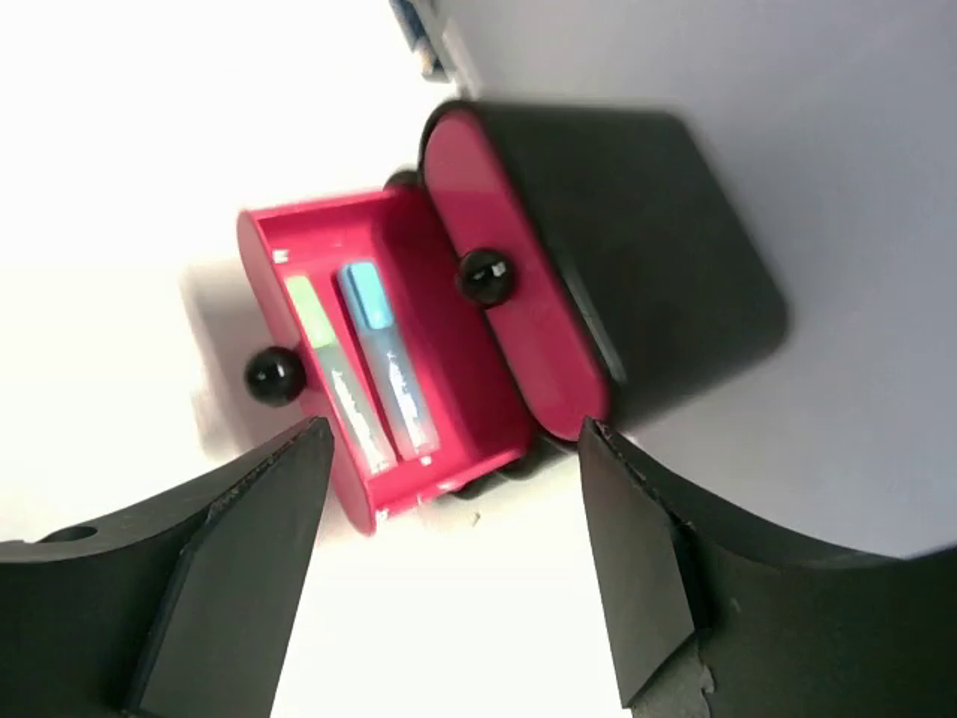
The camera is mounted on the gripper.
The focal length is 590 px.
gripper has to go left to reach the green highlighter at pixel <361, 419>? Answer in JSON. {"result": true}
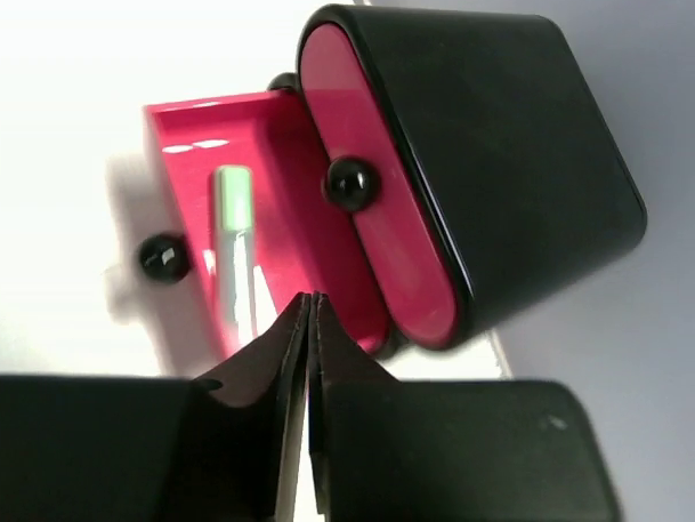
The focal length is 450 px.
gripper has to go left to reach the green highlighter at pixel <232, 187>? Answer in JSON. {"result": true}
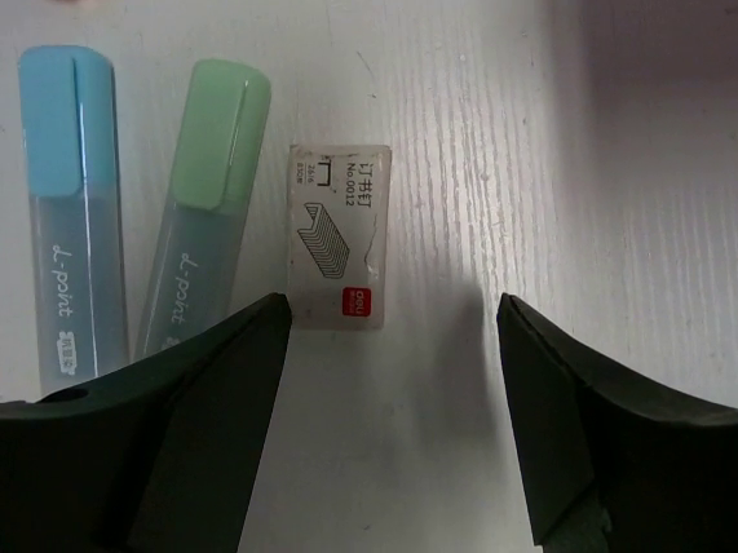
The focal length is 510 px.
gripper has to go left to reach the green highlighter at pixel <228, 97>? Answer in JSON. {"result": true}
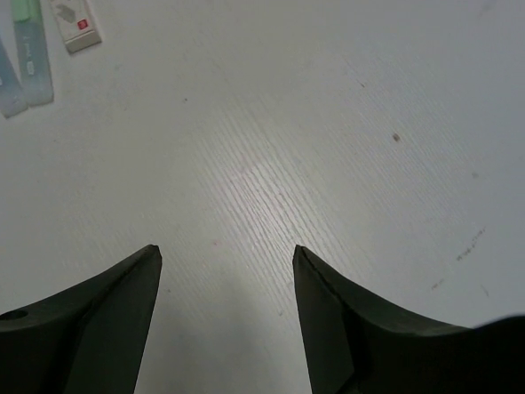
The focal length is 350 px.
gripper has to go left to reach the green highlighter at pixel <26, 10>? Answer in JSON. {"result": true}
